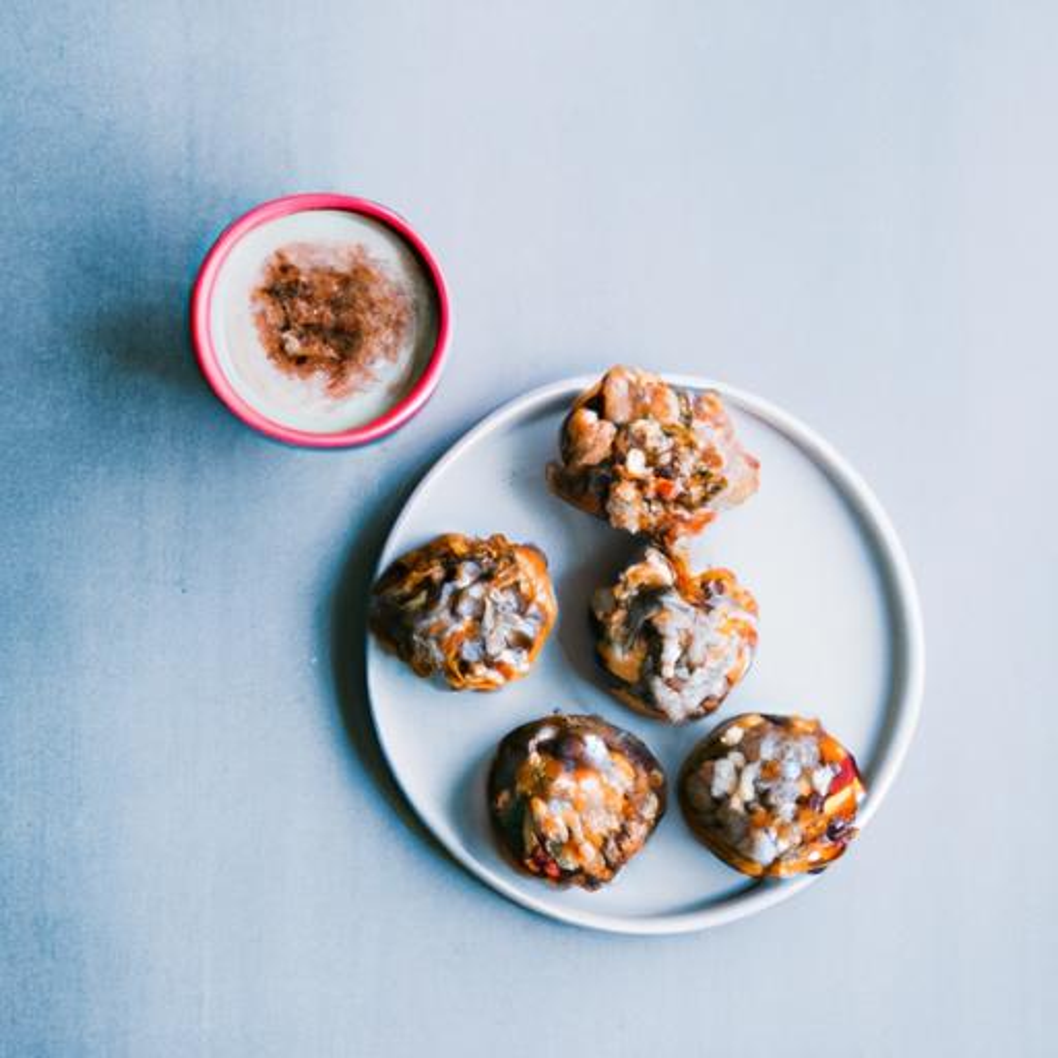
(1) What's the length of the vector from the creamy dip in bowl at (321,321) to the round plate rim at (899,612)?
(1) 47 centimeters
(2) 25 centimeters
Solution: 2
(2) From this vantage point, how far off is the creamy dip in bowl at (321,321)?
(1) 114 centimeters
(2) 66 centimeters
Solution: 2
(3) Tell me how far into the scene the white ceramic plate sits, measured from the camera.
(1) 73 centimeters
(2) 39 centimeters
Solution: 1
(4) I want to know how far the muffin at (651,457) is from the small round bowl at (215,362).
(1) 16 centimeters
(2) 9 centimeters
Solution: 1
(5) How far is the round plate rim from me, looking through this camera?
(1) 132 centimeters
(2) 73 centimeters
Solution: 2
(6) From this vantage point, how far off is the muffin at (651,457)?
(1) 68 centimeters
(2) 140 centimeters
Solution: 1
(7) How far is point (753,689) located from point (441,904)?
(1) 14 centimeters
(2) 8 centimeters
Solution: 1
(8) How long would a straight line from the white ceramic plate at (794,666) to point (757,883) be?
(1) 29 centimeters
(2) 13 centimeters
(3) 19 centimeters
(4) 8 centimeters
Solution: 4
